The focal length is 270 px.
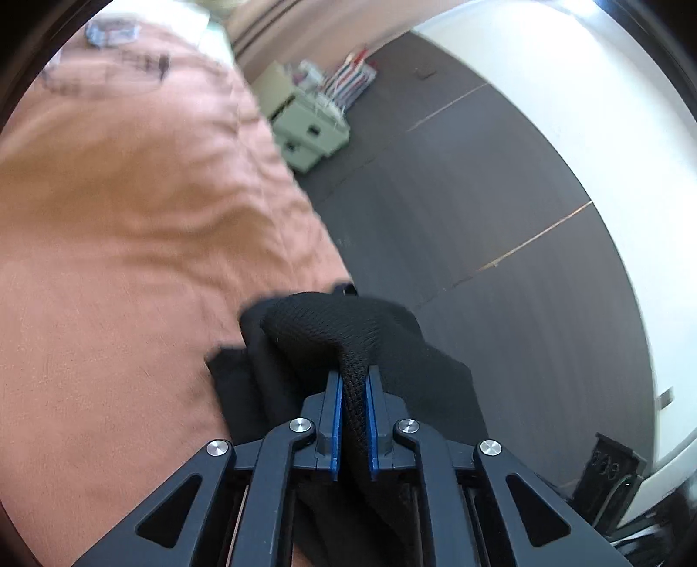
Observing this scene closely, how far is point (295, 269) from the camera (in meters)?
0.260

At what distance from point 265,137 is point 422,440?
1.419ft

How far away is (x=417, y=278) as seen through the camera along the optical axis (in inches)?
40.42

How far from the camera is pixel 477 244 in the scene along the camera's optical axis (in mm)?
903

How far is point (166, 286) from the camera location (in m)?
0.147

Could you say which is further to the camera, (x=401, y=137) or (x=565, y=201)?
(x=401, y=137)

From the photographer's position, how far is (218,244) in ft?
0.620

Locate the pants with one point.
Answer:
[348, 335]

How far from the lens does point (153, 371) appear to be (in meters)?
0.118

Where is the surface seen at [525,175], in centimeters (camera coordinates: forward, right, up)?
(78.5, 65.6, 47.5)

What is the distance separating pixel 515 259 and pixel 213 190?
37.88 inches

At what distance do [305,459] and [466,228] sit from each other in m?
1.008

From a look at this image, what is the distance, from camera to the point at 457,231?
0.935m

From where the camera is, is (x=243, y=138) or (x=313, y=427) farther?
(x=243, y=138)

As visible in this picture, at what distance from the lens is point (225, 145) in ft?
0.722

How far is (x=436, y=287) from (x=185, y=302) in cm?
94.5

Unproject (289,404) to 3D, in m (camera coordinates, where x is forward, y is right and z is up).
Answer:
(0.121, -0.029, -0.049)

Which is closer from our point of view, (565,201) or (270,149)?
(270,149)
